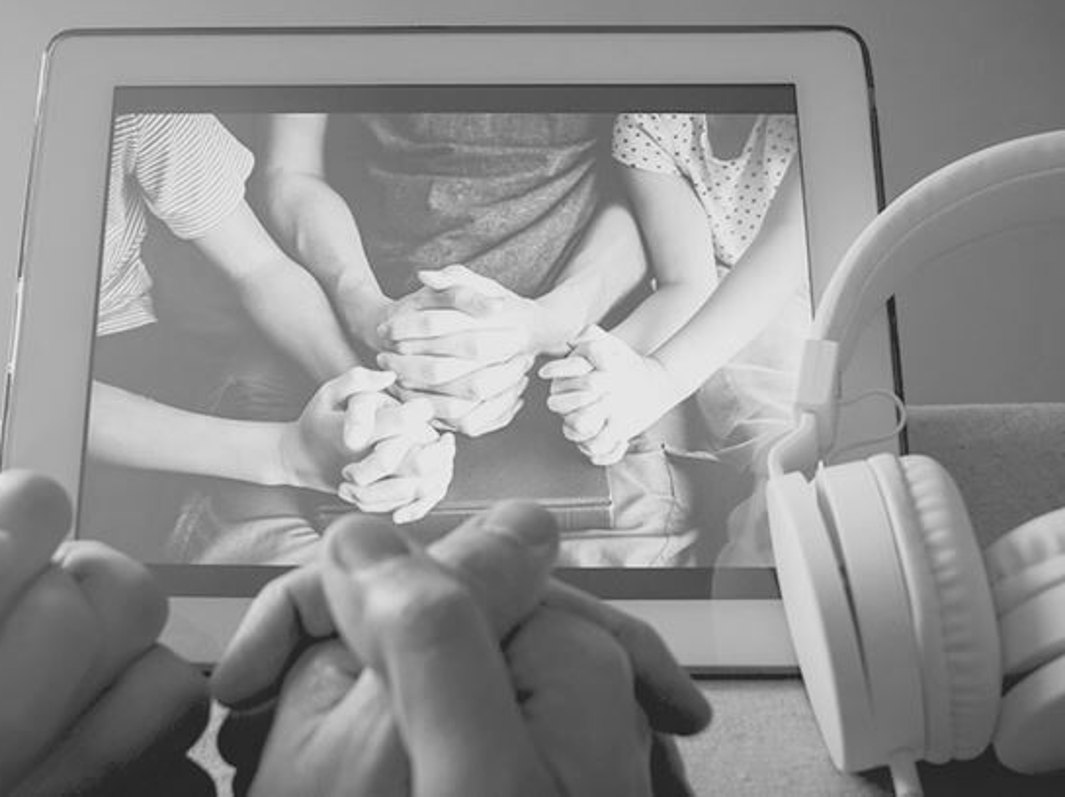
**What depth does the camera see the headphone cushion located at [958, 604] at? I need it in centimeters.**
Roughly 39.9 centimeters.

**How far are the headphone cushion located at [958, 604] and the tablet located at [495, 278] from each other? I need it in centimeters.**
roughly 20.9 centimeters

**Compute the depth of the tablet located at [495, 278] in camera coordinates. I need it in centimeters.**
I'd estimate 56.9 centimeters.

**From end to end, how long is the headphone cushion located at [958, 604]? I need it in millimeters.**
close to 62 millimeters

